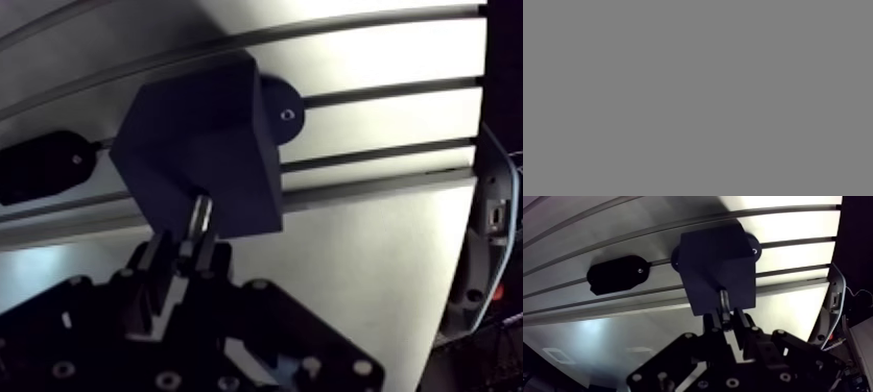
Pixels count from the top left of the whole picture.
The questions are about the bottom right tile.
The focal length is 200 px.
Operator: How wide is the flat black oval holder at pixel (617, 274), for grasping purposes, in meters?
Robot: 0.047m
Operator: In terms of depth, which comes first from the camera: the dark blue block at pixel (717, 269) or the flat black oval holder at pixel (617, 274)?
Robot: the dark blue block
Operator: How far do you reckon the dark blue block at pixel (717, 269) is from the flat black oval holder at pixel (617, 274), in meters?
Robot: 0.147m
